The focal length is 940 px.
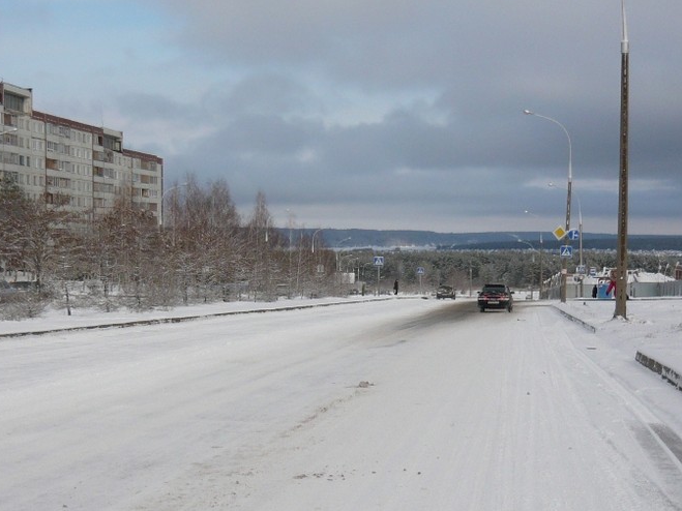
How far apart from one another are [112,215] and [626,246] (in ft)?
89.6

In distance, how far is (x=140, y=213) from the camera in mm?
49441

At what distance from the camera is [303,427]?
34.1 feet

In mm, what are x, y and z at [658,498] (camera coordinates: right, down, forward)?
(2434, 1880, 7404)

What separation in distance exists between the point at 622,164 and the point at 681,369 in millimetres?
16082

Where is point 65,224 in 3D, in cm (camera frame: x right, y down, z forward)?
(-1274, -141, 4237)

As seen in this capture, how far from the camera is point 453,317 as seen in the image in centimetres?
4062

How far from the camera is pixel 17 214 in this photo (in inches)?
1665

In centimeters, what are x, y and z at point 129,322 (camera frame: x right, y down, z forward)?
(-681, 215, 2956)

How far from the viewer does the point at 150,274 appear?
1739 inches

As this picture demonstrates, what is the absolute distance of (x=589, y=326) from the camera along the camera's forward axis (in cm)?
3212

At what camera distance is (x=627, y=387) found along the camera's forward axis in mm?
15168

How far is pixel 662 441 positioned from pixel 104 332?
19421mm

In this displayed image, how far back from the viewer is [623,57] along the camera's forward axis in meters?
29.8

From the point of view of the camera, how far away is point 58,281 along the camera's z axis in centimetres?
3838
